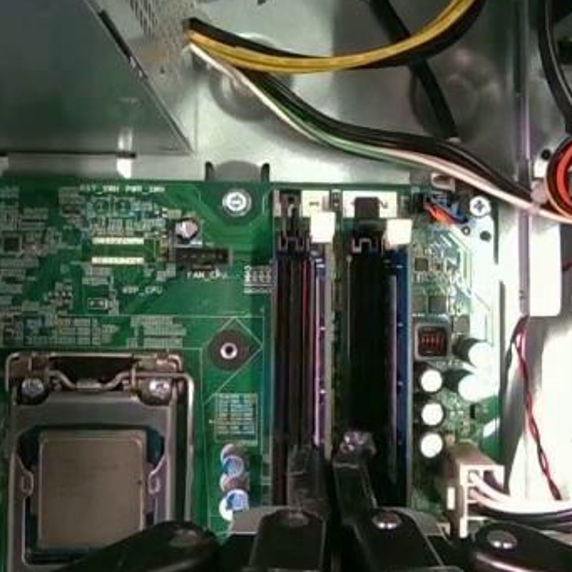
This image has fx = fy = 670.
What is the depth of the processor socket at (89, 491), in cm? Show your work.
Real size ≈ 3.1 cm
Endpoints: (34, 491), (146, 491)
Size in the image = 146 - 34 = 112 px
Depth = focal length · real size / size in the image = 670 · 3.1 / 112 = 18.5 cm
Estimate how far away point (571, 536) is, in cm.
15.5
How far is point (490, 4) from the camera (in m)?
0.214
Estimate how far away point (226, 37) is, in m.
0.183
